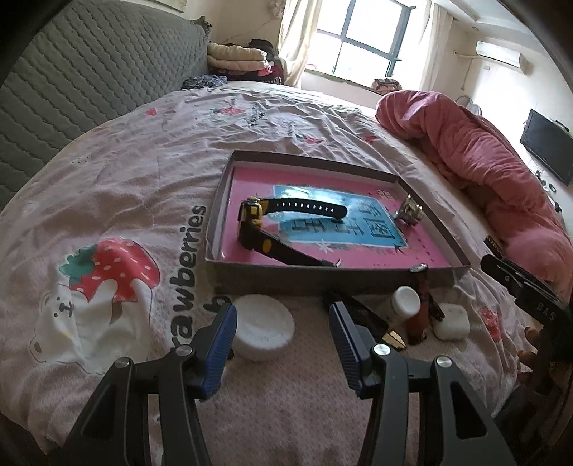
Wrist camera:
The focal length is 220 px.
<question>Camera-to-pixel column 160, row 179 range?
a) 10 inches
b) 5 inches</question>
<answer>a)</answer>
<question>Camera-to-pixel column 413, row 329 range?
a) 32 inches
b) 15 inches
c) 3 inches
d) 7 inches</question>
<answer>d)</answer>
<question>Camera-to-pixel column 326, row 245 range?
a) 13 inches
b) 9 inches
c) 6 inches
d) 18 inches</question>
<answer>b)</answer>
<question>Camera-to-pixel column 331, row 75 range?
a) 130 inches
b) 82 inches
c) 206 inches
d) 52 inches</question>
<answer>b)</answer>
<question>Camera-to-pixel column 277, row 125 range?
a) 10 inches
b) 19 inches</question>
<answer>b)</answer>
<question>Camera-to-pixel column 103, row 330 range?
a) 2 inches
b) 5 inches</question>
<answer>b)</answer>
